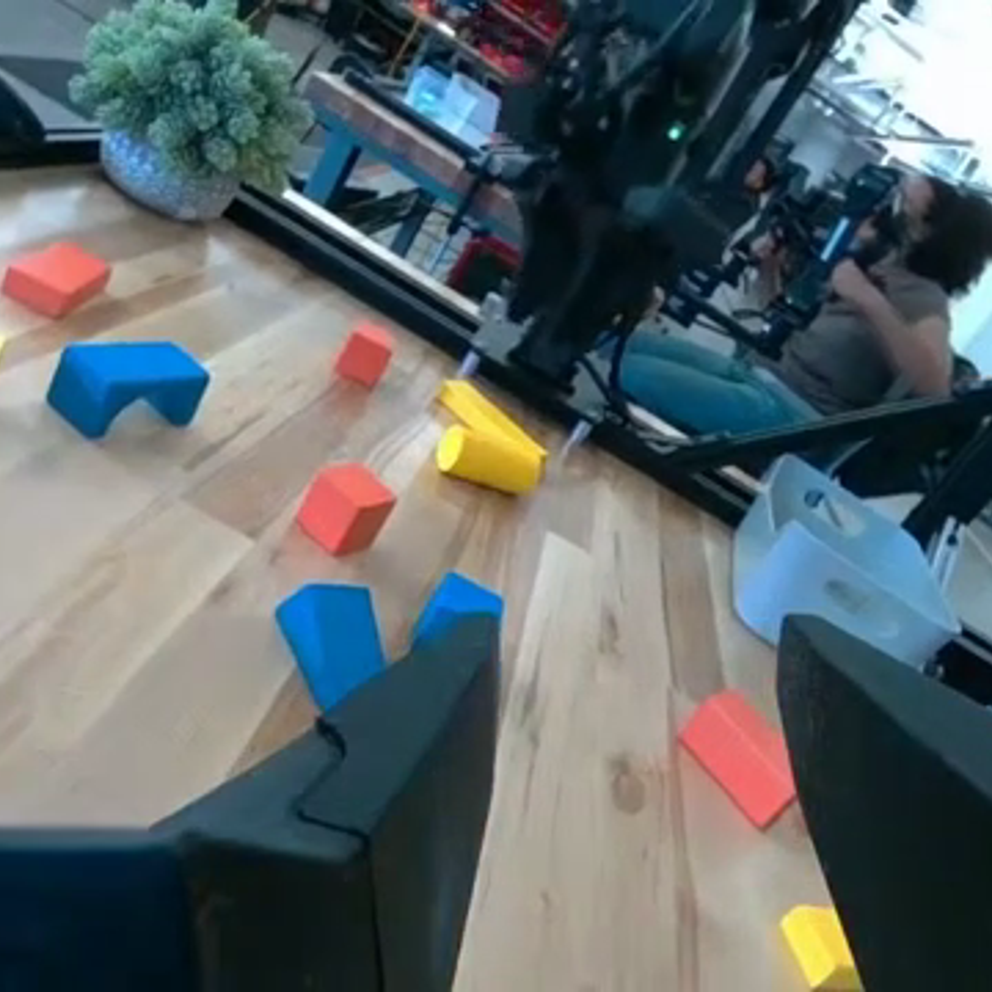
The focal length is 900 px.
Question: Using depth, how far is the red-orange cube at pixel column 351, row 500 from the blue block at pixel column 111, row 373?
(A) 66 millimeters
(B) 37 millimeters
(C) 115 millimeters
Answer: (C) 115 millimeters

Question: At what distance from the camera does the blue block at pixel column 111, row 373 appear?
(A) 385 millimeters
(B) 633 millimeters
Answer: (A) 385 millimeters

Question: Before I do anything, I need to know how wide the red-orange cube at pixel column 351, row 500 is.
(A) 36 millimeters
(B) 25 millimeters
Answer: (A) 36 millimeters

